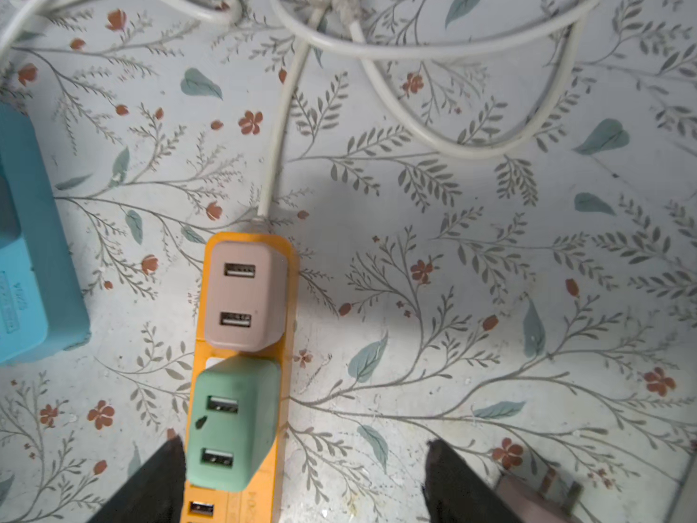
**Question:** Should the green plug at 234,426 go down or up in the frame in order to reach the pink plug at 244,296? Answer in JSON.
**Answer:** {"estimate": "up"}

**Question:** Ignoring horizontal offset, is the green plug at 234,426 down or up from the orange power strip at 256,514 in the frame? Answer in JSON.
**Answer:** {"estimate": "up"}

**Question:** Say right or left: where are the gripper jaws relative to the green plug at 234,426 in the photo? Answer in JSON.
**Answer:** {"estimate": "right"}

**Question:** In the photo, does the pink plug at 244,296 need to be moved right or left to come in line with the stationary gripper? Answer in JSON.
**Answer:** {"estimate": "right"}

